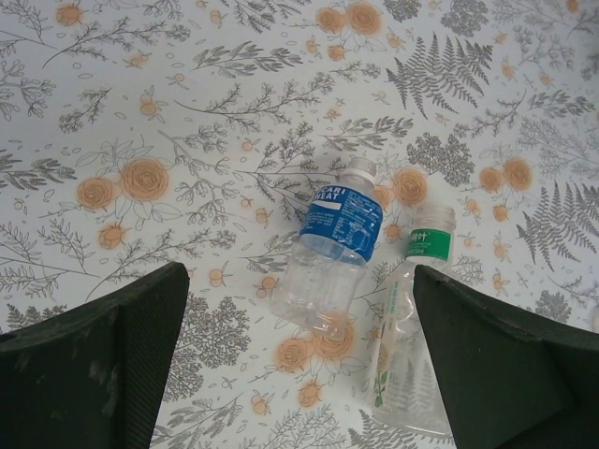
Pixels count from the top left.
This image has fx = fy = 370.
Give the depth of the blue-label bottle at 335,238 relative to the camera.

The distance between the lens and the blue-label bottle at 335,238 is 11.6 inches.

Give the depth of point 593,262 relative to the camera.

The distance between the lens and point 593,262 is 17.3 inches.

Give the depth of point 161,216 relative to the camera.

The distance between the lens and point 161,216 is 12.6 inches.

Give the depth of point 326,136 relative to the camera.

The distance between the lens and point 326,136 is 14.6 inches.

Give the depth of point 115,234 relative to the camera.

The distance between the lens and point 115,234 is 12.1 inches.

